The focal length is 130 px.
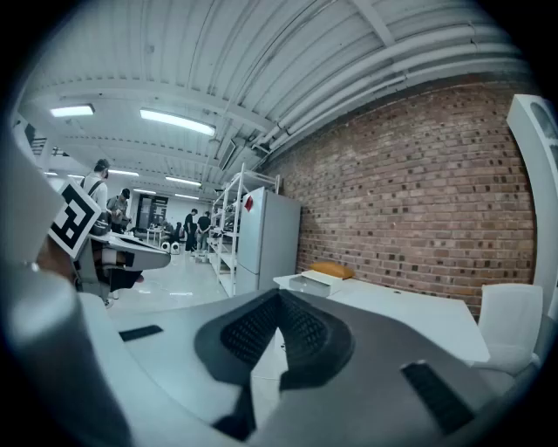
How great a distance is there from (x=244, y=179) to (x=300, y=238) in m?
1.22

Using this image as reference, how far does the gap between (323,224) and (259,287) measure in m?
0.94

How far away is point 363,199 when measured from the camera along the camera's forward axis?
3.454 ft

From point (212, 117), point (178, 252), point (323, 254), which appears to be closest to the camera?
point (323, 254)

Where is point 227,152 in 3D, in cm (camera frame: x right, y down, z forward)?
(-110.6, -150.2, 246.5)

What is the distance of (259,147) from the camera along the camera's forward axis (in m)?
2.17

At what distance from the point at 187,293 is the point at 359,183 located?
287.4 centimetres

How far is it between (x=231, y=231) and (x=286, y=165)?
55.92 inches

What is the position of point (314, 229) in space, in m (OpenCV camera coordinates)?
(0.402, 0.067, 1.478)

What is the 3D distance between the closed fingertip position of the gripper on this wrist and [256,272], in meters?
1.22

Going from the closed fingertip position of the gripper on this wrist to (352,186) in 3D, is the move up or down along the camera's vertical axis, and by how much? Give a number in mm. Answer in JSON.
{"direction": "up", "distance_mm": 411}

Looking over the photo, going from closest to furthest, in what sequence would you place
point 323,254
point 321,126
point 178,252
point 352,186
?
point 352,186, point 323,254, point 321,126, point 178,252

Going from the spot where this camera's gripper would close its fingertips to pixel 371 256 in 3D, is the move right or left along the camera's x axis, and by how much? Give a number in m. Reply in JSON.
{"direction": "right", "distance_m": 0.770}

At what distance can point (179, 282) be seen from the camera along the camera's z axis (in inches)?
81.83

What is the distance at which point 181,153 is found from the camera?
2.71 meters

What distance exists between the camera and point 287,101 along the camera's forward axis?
5.008 feet

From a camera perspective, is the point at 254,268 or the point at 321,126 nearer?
the point at 254,268

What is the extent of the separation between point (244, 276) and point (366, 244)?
1273 millimetres

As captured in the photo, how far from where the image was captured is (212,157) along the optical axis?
10.259 feet

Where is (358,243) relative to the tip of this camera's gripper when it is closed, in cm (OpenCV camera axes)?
(70.4, 12.1, 93.7)

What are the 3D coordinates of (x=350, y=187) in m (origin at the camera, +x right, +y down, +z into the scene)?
(0.691, -0.354, 1.168)

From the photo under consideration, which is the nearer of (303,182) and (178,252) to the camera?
(303,182)

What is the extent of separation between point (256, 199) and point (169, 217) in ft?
16.70

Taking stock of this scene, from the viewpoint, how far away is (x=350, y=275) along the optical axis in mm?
1010

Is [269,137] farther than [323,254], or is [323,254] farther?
[269,137]

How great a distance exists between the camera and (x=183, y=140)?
7.619ft

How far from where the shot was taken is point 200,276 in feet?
8.45
